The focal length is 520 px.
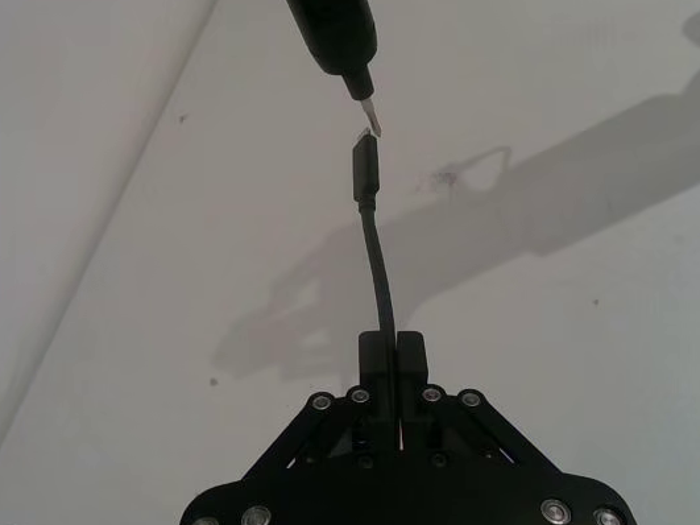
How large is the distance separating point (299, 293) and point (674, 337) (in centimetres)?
18.6

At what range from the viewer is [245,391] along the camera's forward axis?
27.3 cm

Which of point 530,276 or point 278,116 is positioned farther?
point 278,116

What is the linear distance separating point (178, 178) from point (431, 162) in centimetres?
20.1

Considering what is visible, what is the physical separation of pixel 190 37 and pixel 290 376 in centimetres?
40.4

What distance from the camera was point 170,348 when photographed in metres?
0.309

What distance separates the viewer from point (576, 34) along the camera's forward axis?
322mm

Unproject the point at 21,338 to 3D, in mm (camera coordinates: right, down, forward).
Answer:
(-244, 57, 391)

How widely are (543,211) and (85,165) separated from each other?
35.9cm

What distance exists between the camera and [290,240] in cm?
32.3

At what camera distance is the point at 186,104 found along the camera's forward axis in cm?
46.4

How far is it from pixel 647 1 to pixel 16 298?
1.567ft

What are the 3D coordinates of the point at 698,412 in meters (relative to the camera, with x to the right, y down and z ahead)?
(0.136, 0.058, 0.193)

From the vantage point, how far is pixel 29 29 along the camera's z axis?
392 millimetres

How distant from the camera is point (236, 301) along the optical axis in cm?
31.0

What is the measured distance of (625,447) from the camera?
7.67 inches

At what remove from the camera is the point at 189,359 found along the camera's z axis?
299 mm

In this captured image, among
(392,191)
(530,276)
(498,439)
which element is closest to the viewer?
(498,439)

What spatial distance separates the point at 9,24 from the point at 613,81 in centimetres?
40.7

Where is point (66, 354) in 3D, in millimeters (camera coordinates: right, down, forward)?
(-185, 60, 342)

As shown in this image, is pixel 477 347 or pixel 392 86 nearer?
pixel 477 347

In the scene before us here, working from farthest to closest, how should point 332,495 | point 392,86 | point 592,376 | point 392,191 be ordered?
point 392,86
point 392,191
point 592,376
point 332,495

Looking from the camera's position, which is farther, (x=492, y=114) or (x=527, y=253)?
(x=492, y=114)
